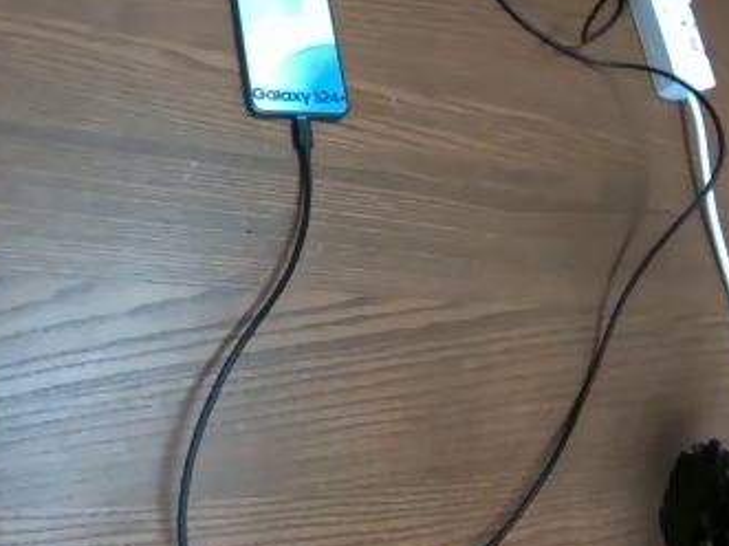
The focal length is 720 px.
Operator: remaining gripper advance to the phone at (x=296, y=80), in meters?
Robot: 0.416 m
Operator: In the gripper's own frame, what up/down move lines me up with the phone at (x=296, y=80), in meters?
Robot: down 0.049 m
